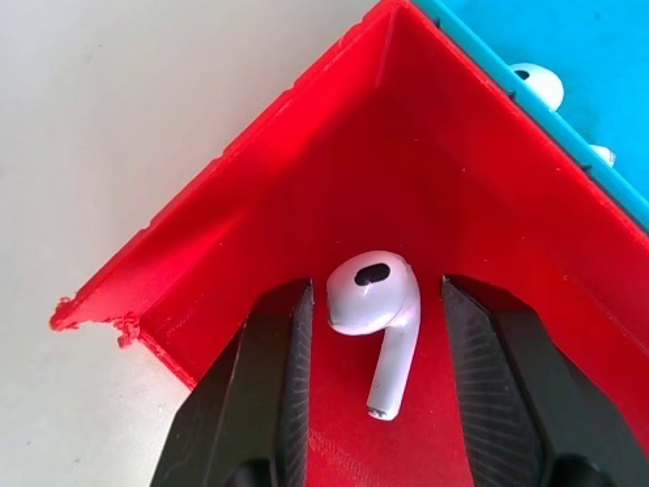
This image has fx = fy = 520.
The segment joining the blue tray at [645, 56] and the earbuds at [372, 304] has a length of 0.104 m.
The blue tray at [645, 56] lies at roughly 0.133 m from the camera.
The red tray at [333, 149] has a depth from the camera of 0.116 m.
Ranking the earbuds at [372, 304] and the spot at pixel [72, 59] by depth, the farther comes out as the spot at pixel [72, 59].
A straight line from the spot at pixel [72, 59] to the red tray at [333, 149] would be 0.063 m long.
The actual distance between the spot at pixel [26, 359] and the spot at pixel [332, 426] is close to 0.064 m.
